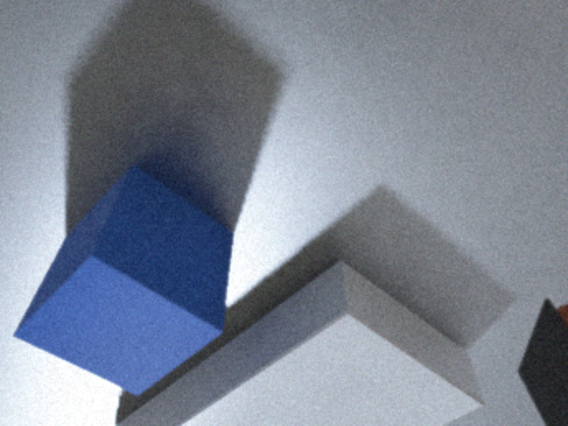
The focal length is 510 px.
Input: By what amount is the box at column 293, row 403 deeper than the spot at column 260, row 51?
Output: 0.057 m
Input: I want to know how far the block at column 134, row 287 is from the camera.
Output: 0.126 m
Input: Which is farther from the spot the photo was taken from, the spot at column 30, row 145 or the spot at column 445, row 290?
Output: The spot at column 445, row 290
